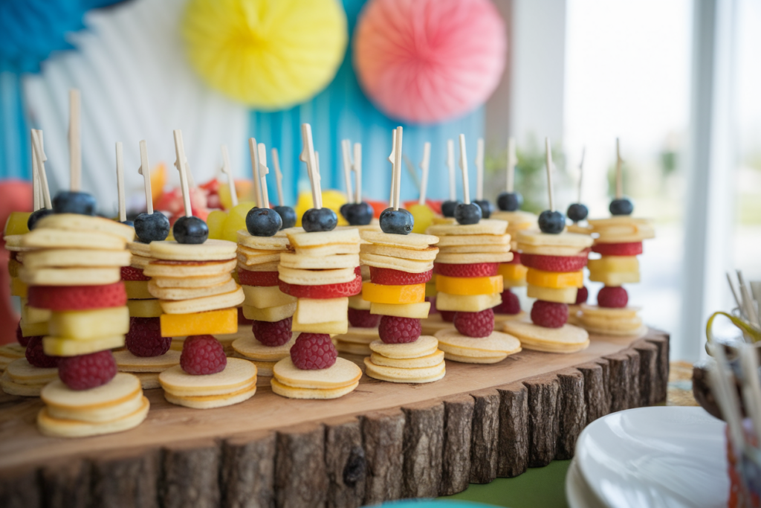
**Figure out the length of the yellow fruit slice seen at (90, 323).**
0.037 m.

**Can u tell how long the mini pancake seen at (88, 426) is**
0.047 m.

